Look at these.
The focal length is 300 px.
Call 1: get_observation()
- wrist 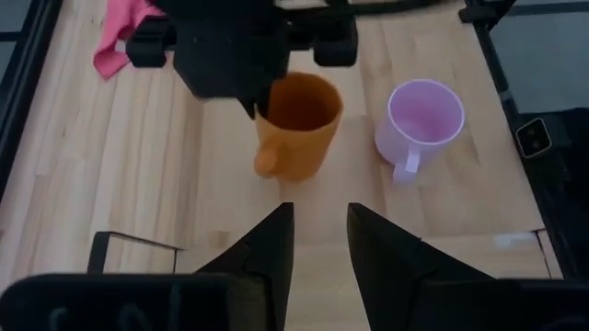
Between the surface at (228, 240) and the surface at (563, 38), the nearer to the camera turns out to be the surface at (228, 240).
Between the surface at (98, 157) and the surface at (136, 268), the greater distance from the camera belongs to the surface at (98, 157).
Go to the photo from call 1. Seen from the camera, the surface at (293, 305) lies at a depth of 31.2 cm.
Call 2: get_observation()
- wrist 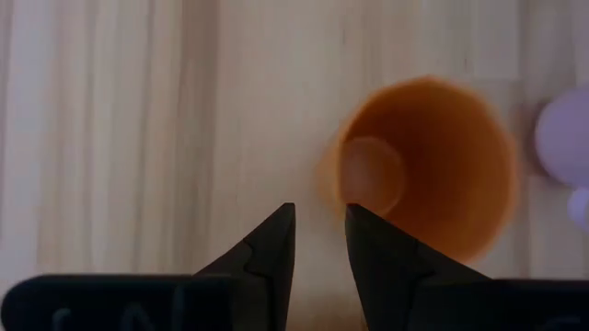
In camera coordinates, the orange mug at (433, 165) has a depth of 19.2 cm.
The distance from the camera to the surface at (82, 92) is 21.1 cm.
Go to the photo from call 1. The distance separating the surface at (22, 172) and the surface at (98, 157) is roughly 10.9 cm.
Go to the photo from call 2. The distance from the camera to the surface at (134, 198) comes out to 21.0 cm.
